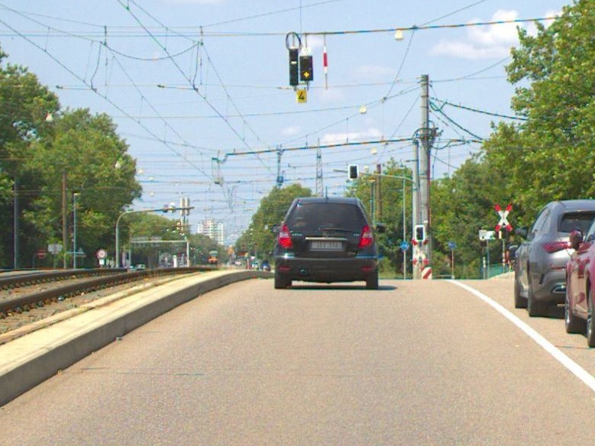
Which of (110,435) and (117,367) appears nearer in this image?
(110,435)

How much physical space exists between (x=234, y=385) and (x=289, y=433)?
3931 mm

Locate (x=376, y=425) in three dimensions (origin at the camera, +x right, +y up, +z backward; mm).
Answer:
(515, -1302, -16933)

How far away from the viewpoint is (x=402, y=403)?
1864cm

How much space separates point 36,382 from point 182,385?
160 centimetres

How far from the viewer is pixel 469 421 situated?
17.2 metres

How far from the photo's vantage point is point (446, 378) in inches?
834

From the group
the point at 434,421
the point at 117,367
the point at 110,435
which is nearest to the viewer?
the point at 110,435

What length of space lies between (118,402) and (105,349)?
504cm

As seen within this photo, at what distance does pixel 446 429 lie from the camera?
16619 mm

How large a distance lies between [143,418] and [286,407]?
1.23 metres

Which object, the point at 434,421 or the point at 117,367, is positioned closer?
the point at 434,421

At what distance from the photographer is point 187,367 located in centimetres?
2208

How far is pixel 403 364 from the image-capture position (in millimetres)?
22625

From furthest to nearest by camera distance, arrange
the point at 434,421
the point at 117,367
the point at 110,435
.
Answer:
1. the point at 117,367
2. the point at 434,421
3. the point at 110,435

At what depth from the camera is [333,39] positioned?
76885mm

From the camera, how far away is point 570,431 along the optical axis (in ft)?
54.3

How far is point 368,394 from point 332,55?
57708 mm

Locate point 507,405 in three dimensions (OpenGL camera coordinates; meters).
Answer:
(1.50, -1.29, -18.60)

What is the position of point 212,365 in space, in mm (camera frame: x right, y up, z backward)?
(-720, -1207, -22332)

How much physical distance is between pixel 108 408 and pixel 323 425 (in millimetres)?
1763

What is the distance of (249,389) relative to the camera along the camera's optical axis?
64.2ft
